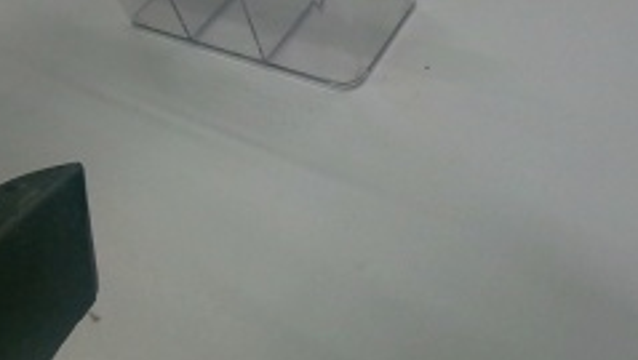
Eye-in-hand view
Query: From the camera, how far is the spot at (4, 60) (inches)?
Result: 11.0 in
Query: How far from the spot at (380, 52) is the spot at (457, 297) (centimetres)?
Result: 10.7 cm
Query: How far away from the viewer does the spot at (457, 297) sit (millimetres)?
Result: 169 mm
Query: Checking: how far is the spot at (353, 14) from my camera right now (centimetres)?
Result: 19.9 cm
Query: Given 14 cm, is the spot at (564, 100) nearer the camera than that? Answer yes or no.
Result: no
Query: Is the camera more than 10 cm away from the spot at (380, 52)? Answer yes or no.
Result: yes
